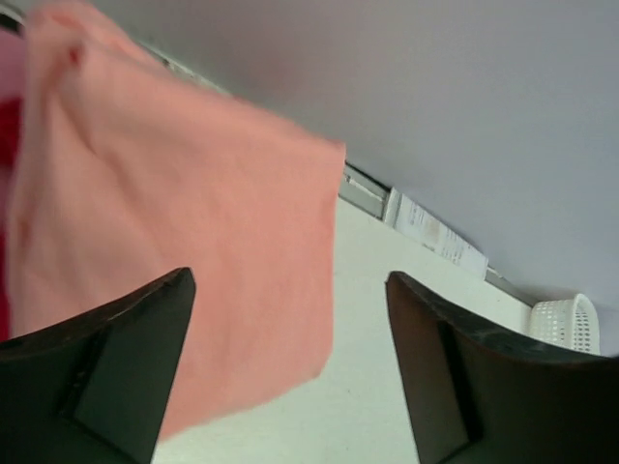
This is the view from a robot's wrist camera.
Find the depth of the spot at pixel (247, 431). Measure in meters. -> 0.324 meters
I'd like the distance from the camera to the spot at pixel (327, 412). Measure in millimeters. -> 390 millimeters
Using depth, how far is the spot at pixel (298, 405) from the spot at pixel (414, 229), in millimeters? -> 288 millimeters
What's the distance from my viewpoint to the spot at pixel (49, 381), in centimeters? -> 6.7 centimeters
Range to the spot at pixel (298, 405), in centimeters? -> 36.4 centimeters
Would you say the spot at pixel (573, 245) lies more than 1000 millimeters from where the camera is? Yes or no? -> no
